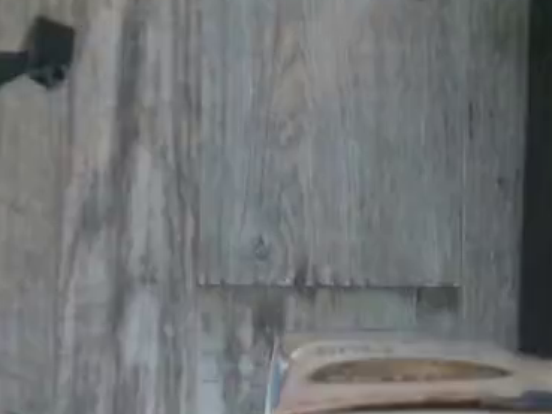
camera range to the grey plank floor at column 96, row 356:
44.7 cm
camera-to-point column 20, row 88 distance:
46.4 cm
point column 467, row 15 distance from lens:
46.4 cm
